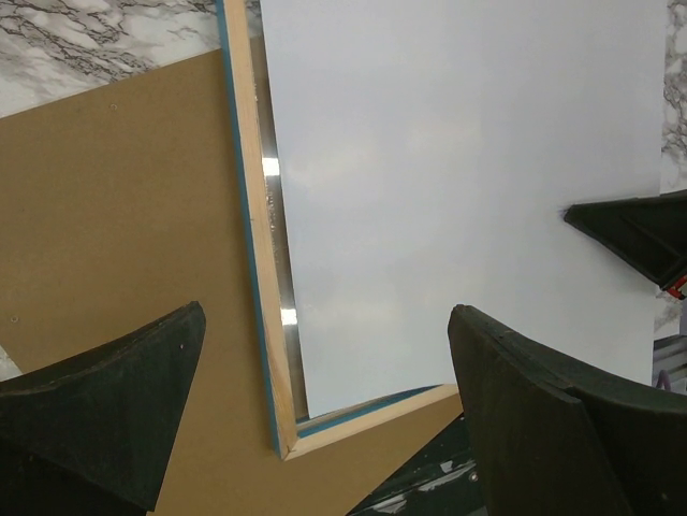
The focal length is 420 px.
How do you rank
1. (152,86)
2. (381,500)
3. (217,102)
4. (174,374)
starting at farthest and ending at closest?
(381,500) → (217,102) → (152,86) → (174,374)

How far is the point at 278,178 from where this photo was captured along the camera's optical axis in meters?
0.333

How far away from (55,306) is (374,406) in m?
0.264

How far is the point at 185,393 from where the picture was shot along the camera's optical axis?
13.3 centimetres

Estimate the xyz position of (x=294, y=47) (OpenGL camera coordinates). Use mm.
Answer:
(-40, 168, -326)

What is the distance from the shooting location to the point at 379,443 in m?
0.407

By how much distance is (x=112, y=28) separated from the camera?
0.886 ft

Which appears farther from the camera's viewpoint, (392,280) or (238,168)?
(392,280)

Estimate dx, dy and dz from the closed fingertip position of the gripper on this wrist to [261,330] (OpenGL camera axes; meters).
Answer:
(-0.059, -0.033, -0.174)

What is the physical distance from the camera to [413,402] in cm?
39.5

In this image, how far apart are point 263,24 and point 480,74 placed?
203mm

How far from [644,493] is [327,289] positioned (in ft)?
1.025

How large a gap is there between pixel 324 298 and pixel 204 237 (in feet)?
0.370

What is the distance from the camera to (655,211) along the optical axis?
0.984 feet

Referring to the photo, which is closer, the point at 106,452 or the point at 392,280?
the point at 106,452

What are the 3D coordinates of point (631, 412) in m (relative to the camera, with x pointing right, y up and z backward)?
(0.039, -0.020, -0.057)

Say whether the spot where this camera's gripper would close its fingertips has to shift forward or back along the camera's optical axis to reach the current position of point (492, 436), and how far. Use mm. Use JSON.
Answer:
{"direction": "back", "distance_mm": 42}

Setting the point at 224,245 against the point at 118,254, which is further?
the point at 224,245

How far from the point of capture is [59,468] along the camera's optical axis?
7.3cm

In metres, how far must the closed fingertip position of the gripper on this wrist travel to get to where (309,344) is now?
0.221

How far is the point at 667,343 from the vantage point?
65.3cm

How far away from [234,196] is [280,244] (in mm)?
53

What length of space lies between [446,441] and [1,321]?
1.344ft

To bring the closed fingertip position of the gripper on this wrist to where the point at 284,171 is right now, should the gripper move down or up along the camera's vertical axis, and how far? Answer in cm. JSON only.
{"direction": "up", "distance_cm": 9.2}

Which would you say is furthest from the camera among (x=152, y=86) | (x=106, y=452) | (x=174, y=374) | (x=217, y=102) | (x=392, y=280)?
(x=392, y=280)

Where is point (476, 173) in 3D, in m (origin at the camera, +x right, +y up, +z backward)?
(0.125, 0.086, -0.404)

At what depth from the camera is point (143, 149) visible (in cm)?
28.6
